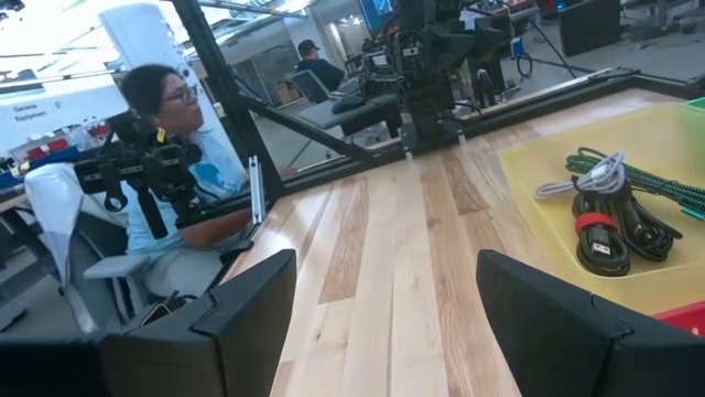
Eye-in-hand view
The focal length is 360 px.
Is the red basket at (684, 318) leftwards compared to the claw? no
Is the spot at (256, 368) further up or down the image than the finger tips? down
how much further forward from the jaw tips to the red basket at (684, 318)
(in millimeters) 71 millimeters
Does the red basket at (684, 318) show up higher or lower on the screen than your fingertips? lower
